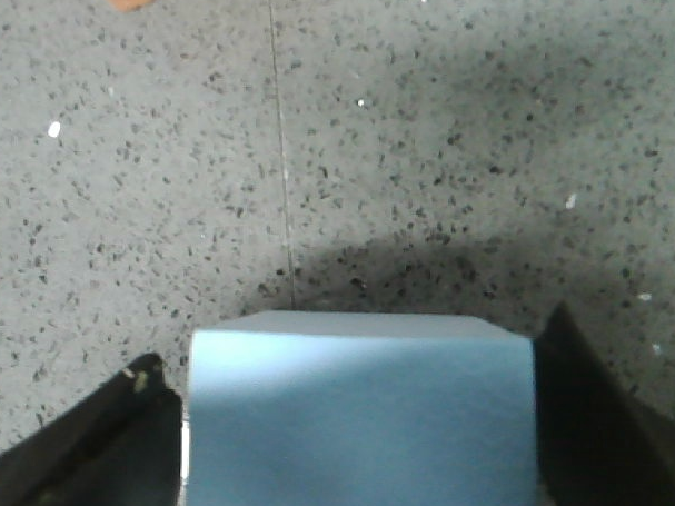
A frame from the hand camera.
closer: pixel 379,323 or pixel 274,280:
pixel 379,323
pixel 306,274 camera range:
15.6cm
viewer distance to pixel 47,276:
16.3cm
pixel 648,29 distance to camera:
15.2cm
